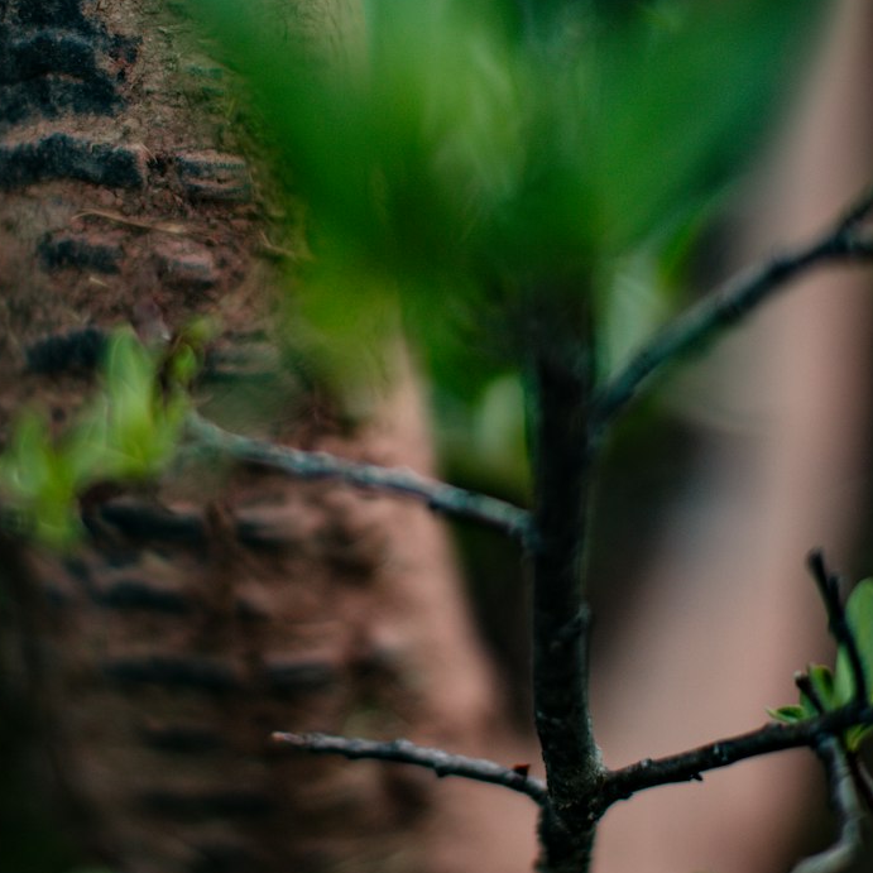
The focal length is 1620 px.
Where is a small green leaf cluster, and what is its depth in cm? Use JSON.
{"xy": [497, 100], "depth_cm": 20.5}
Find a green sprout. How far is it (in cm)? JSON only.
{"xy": [96, 439], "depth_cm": 26.4}
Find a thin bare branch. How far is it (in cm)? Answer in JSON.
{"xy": [560, 674], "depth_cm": 24.5}
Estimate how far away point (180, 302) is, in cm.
29.4
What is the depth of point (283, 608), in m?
0.330
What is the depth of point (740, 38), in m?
0.195
